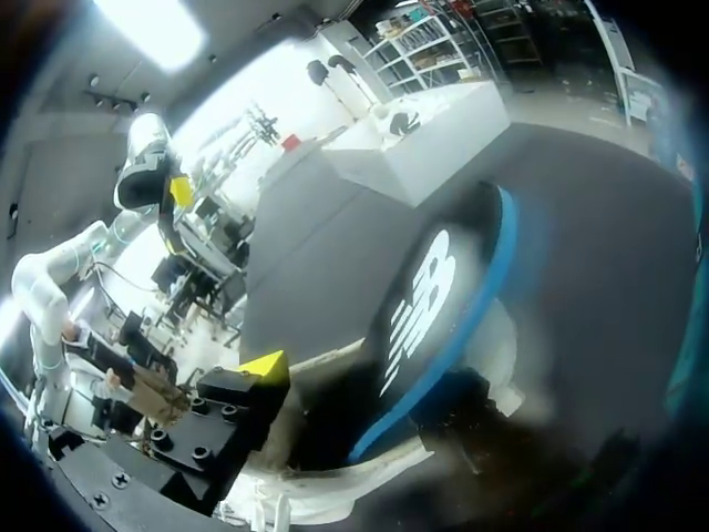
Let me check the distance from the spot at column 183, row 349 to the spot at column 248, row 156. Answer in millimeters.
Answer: 3553 millimeters
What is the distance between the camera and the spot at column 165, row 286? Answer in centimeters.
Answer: 371.4 centimeters
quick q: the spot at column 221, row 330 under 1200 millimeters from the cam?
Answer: No
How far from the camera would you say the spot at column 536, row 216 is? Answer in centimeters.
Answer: 18.6 centimeters
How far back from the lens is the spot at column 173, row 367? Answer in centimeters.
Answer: 180.6 centimeters
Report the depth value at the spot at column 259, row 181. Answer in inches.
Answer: 149.0 inches
